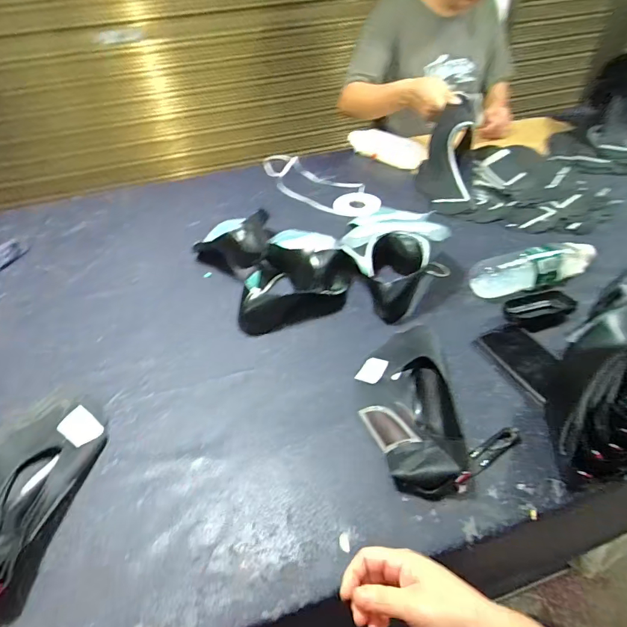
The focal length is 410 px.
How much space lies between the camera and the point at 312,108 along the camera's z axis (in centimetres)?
208.2

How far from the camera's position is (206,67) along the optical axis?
2070 millimetres

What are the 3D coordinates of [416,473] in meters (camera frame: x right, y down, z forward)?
(0.112, 0.174, 0.449)

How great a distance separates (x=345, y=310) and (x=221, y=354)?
0.22m

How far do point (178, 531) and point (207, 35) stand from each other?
228.9 cm

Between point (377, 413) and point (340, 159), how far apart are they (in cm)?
84.5

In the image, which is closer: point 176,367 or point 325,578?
point 325,578

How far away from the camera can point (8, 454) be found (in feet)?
1.67

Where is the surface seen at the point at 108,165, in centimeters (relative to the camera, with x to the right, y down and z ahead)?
(-102.9, -74.2, 208.1)

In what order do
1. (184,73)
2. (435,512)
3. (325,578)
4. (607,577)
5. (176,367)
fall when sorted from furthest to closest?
1. (184,73)
2. (607,577)
3. (176,367)
4. (435,512)
5. (325,578)

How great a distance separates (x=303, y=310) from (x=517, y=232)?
0.51 metres

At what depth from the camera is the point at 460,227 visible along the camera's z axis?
0.91 metres

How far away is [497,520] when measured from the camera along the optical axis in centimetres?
43.2

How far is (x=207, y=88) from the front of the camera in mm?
2084

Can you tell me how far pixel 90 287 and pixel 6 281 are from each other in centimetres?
17.8

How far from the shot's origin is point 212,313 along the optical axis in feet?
2.29

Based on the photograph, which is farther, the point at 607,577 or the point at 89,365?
the point at 607,577

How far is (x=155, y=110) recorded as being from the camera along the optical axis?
6.667 feet

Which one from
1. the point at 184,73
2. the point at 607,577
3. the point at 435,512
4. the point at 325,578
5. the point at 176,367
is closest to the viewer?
the point at 325,578

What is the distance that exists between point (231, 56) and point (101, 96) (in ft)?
2.16

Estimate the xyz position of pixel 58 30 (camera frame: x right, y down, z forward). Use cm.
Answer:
(-106.6, -117.9, 173.1)

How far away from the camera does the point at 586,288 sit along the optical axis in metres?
0.68

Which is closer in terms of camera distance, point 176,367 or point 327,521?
point 327,521
